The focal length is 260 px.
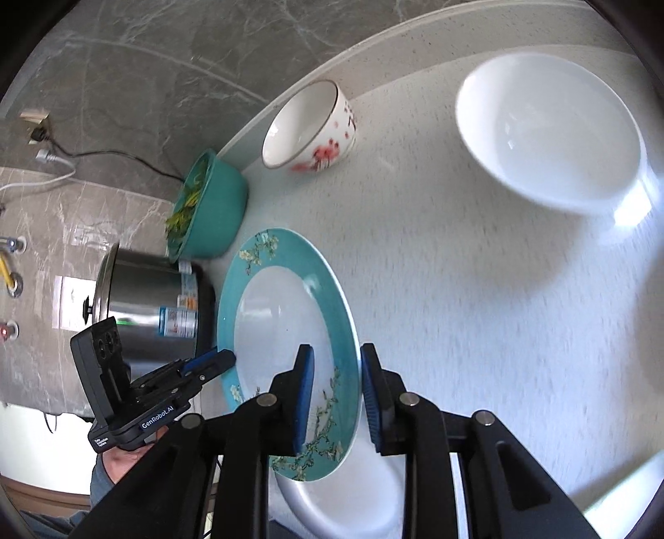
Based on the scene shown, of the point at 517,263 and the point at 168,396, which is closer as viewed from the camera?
the point at 517,263

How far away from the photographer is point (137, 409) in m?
0.156

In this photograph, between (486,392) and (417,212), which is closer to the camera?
(486,392)

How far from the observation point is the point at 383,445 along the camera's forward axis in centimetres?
6.6

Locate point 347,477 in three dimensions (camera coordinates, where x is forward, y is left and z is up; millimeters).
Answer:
(187, -16, -181)

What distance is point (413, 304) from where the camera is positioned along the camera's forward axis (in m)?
0.175

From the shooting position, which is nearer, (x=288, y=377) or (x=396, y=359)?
(x=288, y=377)

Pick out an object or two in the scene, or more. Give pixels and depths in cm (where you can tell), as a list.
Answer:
- plain white plate (353, 498): 17.8 cm
- large plain white bowl (548, 129)

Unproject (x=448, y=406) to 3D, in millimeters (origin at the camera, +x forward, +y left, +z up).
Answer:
(144, -80, -83)

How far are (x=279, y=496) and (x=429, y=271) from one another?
0.324 m

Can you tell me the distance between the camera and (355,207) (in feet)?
0.738

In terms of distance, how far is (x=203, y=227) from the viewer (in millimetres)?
338

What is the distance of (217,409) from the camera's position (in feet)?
1.238

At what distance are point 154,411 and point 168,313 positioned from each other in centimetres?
19.9

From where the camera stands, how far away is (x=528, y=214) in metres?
0.123

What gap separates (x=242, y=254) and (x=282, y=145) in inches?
5.62

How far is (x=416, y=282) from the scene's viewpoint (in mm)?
176

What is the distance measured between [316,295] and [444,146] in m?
0.155
